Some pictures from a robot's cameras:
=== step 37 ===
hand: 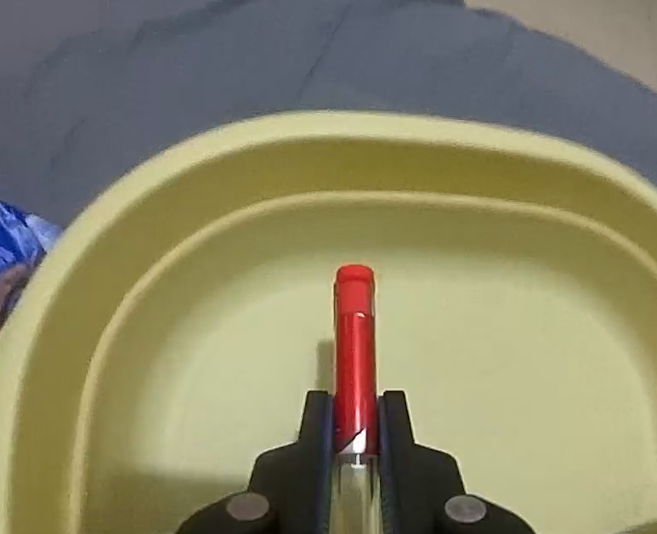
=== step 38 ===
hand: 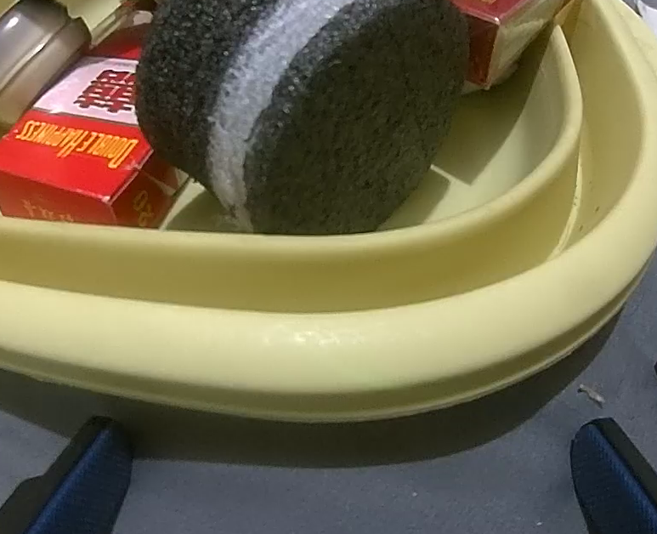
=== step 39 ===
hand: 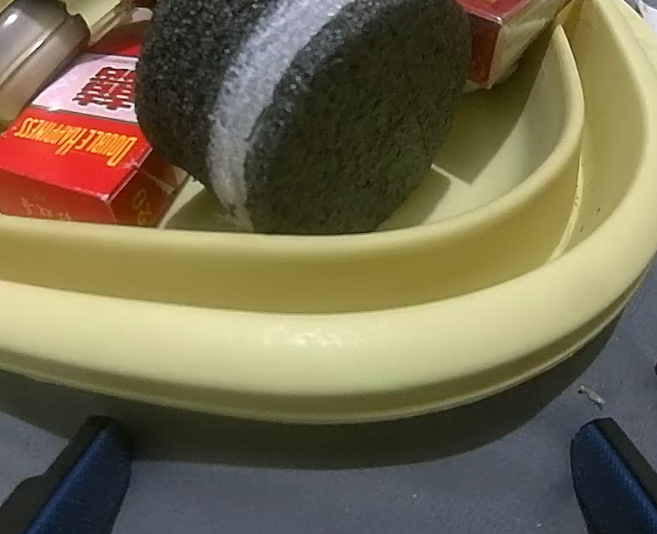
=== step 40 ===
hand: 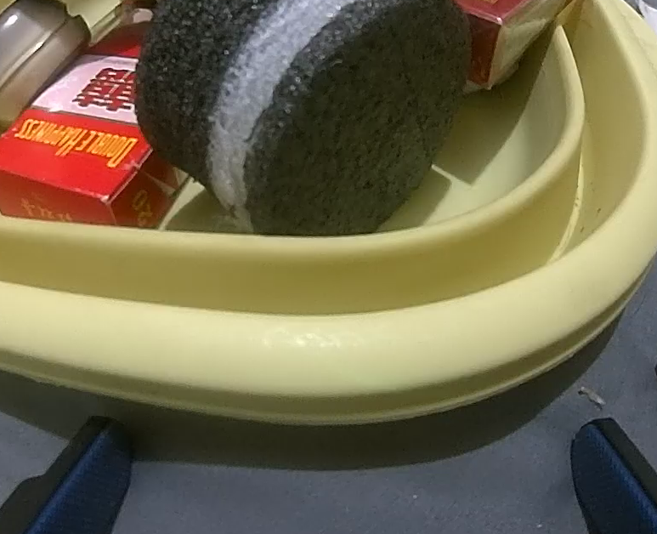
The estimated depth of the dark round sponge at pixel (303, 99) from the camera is 8 centimeters.
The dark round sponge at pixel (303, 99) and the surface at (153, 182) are 6 centimeters apart.
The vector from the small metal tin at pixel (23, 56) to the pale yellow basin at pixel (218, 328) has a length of 11 centimeters.
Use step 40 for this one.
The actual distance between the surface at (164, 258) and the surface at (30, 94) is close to 9 centimeters.
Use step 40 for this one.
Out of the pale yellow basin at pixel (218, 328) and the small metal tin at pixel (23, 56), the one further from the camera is the small metal tin.
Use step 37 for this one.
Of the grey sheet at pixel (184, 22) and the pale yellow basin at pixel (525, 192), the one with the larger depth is the grey sheet.
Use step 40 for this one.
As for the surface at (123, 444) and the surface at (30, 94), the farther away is the surface at (30, 94).
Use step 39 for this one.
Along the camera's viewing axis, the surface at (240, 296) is 9 centimeters out.
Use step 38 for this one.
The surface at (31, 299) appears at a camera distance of 8 centimeters.
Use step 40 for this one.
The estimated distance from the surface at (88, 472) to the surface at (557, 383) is 11 centimeters.
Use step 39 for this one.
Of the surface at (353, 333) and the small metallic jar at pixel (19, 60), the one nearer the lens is the surface at (353, 333).
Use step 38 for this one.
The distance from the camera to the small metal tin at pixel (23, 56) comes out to 12 centimeters.
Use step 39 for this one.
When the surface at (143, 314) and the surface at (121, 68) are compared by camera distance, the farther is the surface at (121, 68).
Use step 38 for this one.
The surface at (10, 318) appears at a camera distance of 8 centimeters.
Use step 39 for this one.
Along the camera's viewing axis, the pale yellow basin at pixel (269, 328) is 7 centimeters out.
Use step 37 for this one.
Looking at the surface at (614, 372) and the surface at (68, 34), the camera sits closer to the surface at (614, 372).
